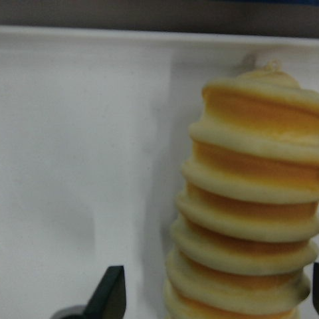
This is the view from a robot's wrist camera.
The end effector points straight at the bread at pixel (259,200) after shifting 0.4 inches right and 1.9 inches up.
